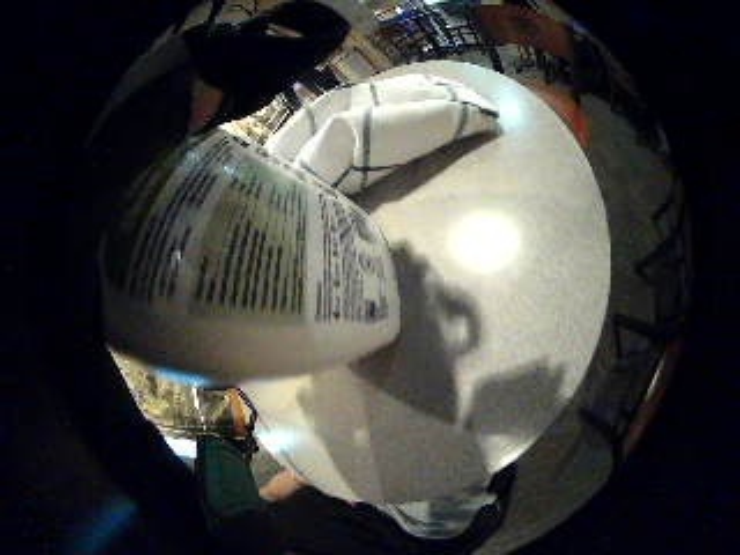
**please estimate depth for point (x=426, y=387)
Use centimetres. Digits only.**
7.7

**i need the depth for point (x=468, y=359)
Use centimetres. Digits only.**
6.9

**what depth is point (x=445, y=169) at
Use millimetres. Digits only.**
99

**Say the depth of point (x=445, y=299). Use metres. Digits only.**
0.084

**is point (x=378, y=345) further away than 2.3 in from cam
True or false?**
true

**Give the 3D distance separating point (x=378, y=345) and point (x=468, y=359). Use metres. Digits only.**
0.044

